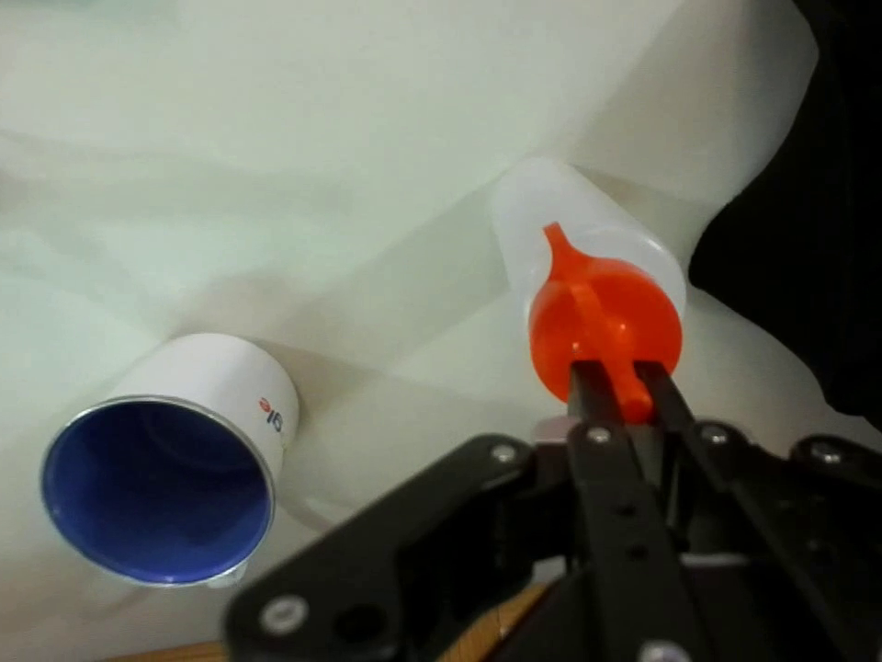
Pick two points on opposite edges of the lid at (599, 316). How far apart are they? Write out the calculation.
Actual span ~ 4.1 cm
Endpoints: (559, 397), (627, 263)
Apparent span = sqrt((627 - 559)**2 + (397 - 263)**2) = 150 px
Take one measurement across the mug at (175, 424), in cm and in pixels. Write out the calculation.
Actual span ~ 12.1 cm
Endpoints: (135, 583), (198, 333)
Apparent span = sqrt((198 - 135)**2 + (583 - 333)**2) = 258 px
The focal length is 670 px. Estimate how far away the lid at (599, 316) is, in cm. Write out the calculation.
Distance = focal length * actual span / apparent span = 670 * 4.1 / 150 = 18.3 cm
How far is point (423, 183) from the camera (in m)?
0.343
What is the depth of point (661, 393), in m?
0.148
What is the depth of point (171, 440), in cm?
37.2
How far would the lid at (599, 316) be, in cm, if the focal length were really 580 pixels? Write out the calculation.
Distance = focal length * actual span / apparent span = 580 * 4.1 / 150 = 15.9 cm
